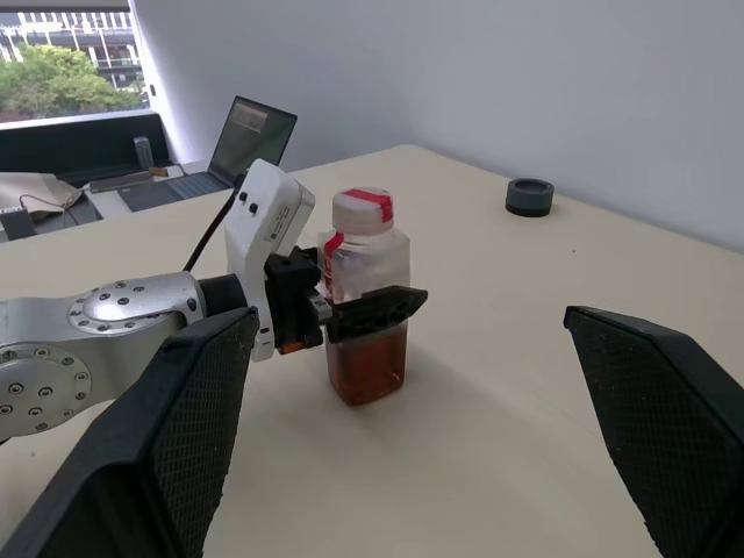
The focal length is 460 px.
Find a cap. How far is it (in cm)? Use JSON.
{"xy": [363, 209], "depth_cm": 27.9}
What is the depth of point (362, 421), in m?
0.34
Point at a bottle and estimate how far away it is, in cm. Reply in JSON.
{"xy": [365, 252], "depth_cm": 28.6}
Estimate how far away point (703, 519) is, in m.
0.06
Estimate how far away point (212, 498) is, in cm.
7.4
